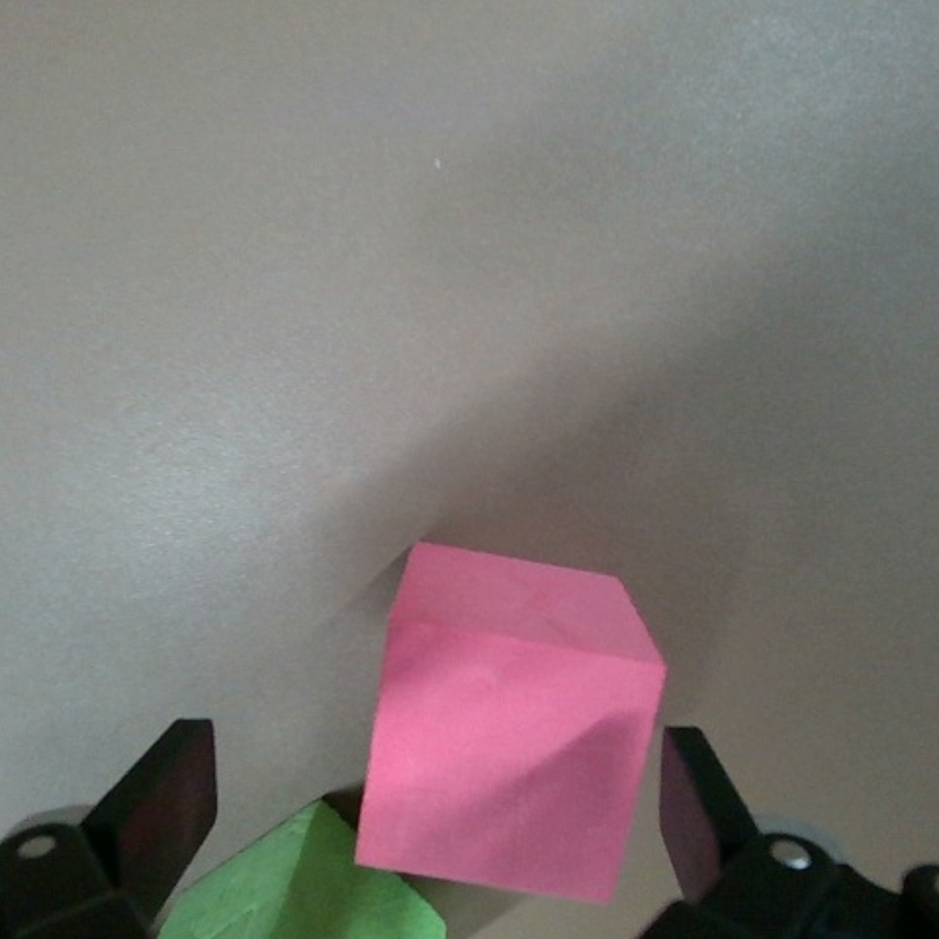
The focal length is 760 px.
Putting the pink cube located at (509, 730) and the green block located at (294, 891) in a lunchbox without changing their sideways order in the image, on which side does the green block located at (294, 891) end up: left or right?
left
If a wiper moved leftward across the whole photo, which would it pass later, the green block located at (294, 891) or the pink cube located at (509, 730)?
the green block
